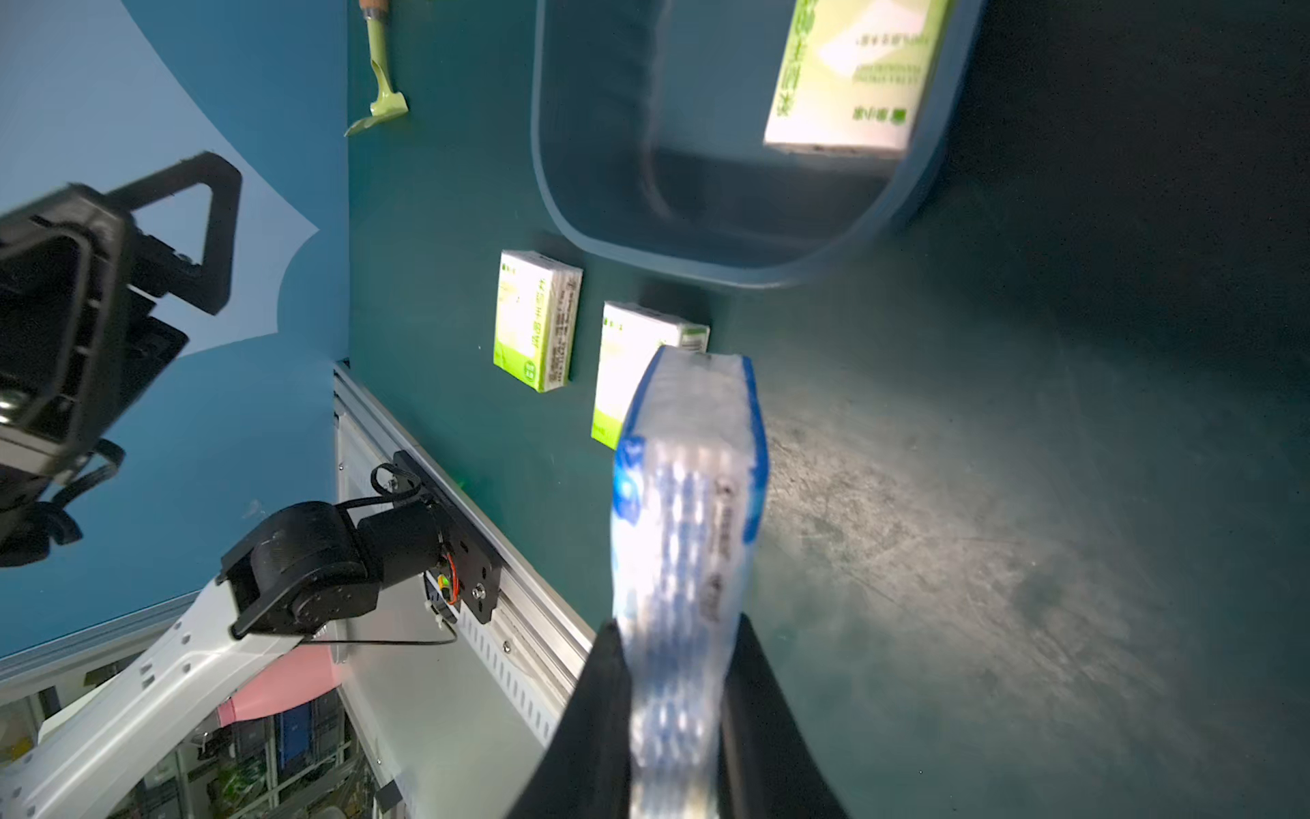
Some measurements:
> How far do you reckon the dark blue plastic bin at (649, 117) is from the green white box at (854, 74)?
11.0 centimetres
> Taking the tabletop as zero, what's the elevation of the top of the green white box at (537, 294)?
2.9 centimetres
